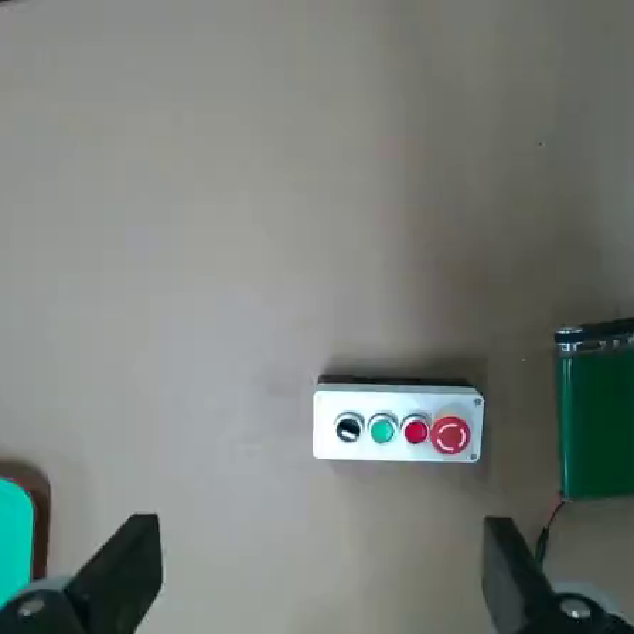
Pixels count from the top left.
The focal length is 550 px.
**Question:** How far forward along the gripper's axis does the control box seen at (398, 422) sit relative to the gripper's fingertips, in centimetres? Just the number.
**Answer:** 38.5

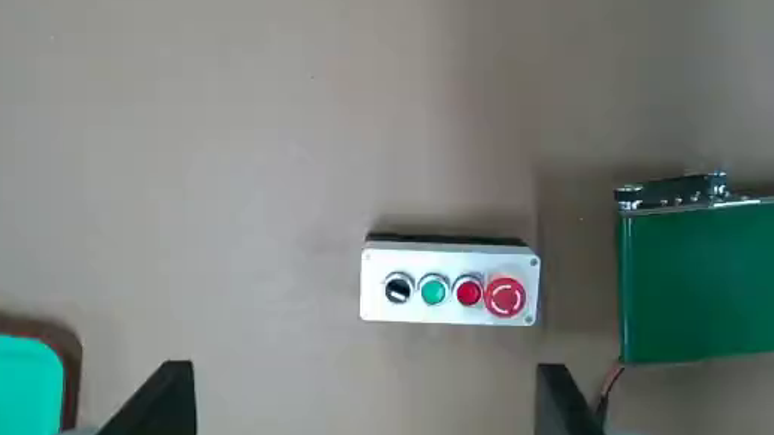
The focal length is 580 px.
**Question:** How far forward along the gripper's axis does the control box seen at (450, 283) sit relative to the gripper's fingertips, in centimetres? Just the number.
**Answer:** 38.6

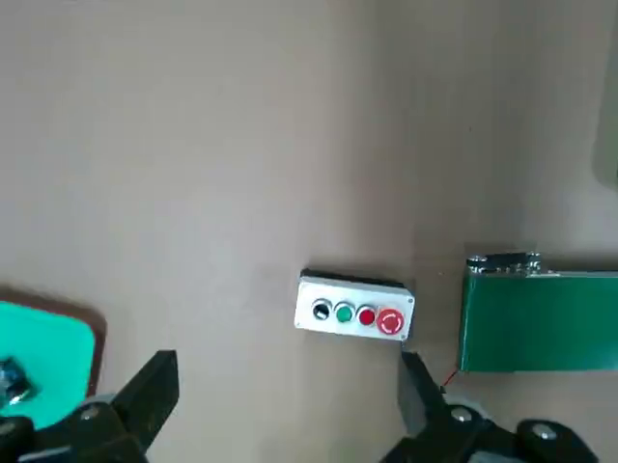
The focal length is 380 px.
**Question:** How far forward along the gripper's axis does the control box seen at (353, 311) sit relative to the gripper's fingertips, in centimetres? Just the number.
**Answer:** 37.4

